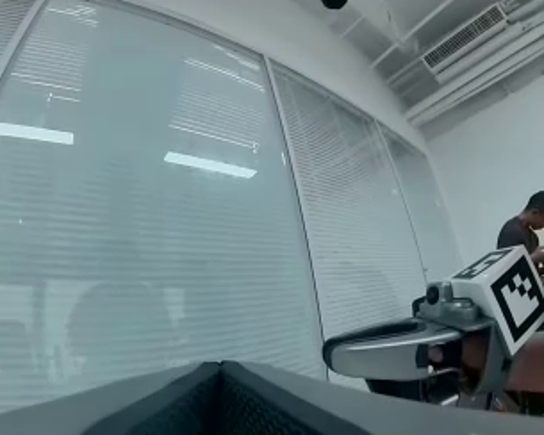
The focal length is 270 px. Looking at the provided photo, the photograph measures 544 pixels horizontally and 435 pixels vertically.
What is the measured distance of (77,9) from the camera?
0.741m

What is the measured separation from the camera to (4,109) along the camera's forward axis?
491 mm

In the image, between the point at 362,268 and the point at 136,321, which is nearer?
the point at 136,321

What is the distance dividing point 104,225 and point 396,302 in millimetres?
1361

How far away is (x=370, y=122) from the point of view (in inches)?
77.63

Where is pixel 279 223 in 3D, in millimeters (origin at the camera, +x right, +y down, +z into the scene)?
(27, 22, 976)

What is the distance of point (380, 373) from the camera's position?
183 mm

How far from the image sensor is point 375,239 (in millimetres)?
1380

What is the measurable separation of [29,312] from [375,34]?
337.1 centimetres

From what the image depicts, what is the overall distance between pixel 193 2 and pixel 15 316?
1577 mm

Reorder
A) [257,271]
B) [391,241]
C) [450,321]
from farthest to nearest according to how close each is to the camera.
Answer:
[391,241] > [257,271] > [450,321]

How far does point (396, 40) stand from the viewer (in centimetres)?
240.6

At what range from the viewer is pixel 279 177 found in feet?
3.500

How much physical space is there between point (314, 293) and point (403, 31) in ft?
9.275

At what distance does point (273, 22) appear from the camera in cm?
164.0

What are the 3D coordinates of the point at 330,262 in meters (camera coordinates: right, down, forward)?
(0.239, 0.181, 1.077)

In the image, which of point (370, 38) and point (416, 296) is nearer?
point (416, 296)

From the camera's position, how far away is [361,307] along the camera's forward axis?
43.74 inches

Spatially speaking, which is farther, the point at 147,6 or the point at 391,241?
the point at 391,241

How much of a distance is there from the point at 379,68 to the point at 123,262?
127.85 inches

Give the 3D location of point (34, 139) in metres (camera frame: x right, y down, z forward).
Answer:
(-0.614, -0.217, 0.532)

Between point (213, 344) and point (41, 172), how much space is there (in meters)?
0.643

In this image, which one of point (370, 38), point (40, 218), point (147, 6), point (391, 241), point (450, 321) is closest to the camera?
point (450, 321)
